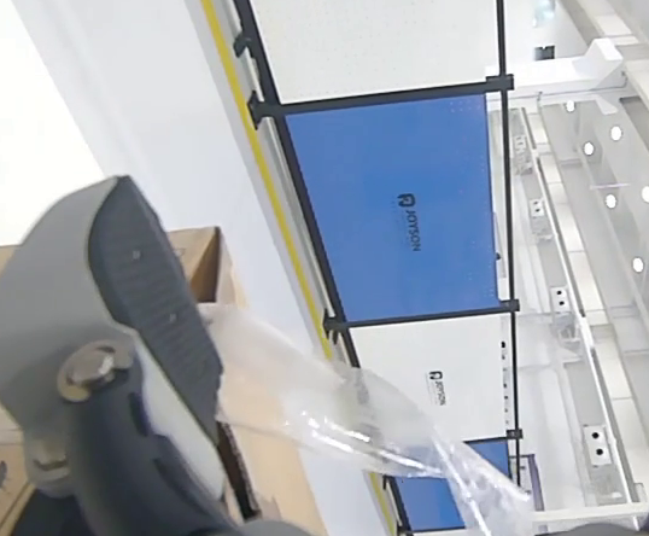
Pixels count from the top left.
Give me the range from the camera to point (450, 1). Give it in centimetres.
Its depth is about 213.6 cm.

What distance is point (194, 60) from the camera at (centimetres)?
The camera is 206.2 cm from point (194, 60).

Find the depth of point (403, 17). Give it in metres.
2.215 m, roughly.

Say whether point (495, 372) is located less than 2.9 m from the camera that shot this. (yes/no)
no

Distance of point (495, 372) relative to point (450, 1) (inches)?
Estimated: 94.7 in.

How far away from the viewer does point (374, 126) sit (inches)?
It's 102.0 in away.

